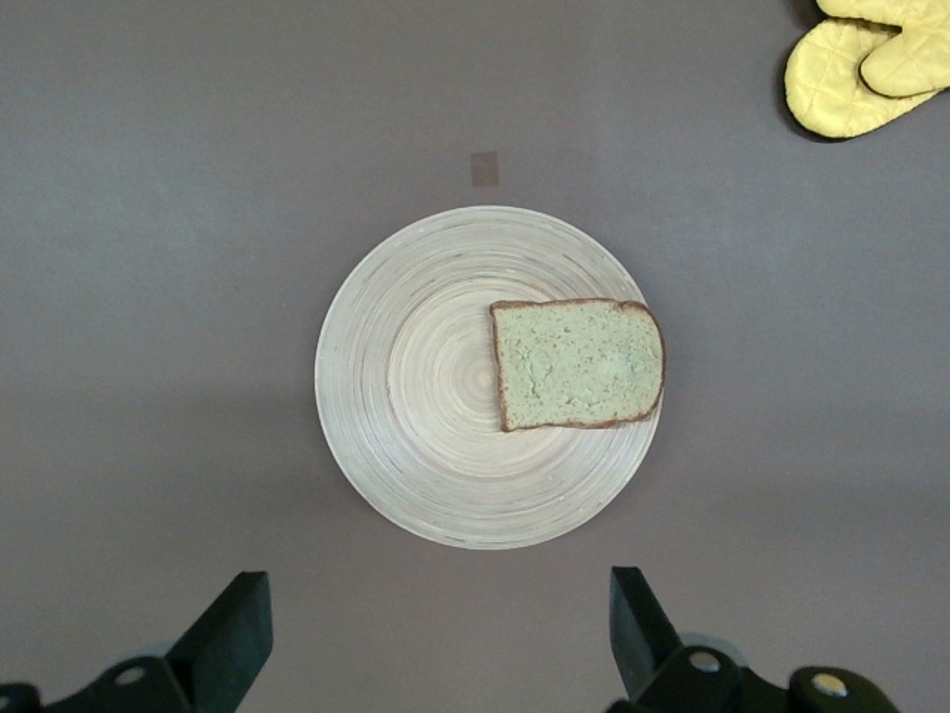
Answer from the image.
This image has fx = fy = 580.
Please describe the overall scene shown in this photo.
A round, pale plate with a pattern of concentric rings rests on a plain grey surface, with a slice of bread on its right side. A yellow oven mitt is partly visible in the upper right corner. Two dark gripper fingers extend into view along the bottom edge.
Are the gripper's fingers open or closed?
The gripper's fingers are open, with a wide gap between them.
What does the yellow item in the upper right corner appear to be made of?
Quilted fabric
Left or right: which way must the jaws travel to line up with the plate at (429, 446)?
left
